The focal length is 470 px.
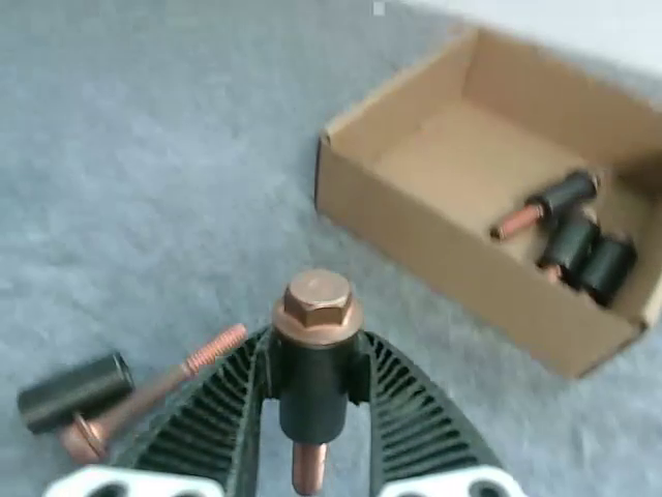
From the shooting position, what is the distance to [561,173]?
28.2 centimetres

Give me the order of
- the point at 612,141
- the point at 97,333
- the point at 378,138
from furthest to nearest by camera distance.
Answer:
the point at 612,141, the point at 378,138, the point at 97,333

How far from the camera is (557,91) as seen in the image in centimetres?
28.0

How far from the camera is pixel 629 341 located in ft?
0.556

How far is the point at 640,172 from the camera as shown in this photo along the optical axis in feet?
0.904

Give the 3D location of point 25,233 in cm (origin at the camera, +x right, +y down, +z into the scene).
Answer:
(-15.0, -0.7, 22.0)

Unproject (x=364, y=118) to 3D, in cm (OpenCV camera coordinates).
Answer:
(1.1, -6.4, 22.9)

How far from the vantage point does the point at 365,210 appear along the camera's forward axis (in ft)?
0.716

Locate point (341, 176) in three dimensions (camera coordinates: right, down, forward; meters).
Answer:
(-0.001, -0.033, 0.213)

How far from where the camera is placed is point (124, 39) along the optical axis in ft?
1.086

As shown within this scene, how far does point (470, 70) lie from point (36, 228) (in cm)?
26.6

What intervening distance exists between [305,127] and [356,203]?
9.4cm

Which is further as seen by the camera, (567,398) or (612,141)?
(612,141)

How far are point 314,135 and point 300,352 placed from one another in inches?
7.99

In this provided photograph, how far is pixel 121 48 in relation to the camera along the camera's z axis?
0.324 metres

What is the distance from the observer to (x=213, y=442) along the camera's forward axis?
84 mm

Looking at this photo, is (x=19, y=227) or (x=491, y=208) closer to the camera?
(x=19, y=227)

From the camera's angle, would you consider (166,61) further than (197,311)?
Yes

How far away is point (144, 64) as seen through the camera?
12.39 inches

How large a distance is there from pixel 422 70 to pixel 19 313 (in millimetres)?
225

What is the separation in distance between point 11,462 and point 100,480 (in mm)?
128

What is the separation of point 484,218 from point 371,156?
0.231 feet

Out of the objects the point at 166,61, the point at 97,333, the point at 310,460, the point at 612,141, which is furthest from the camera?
the point at 166,61
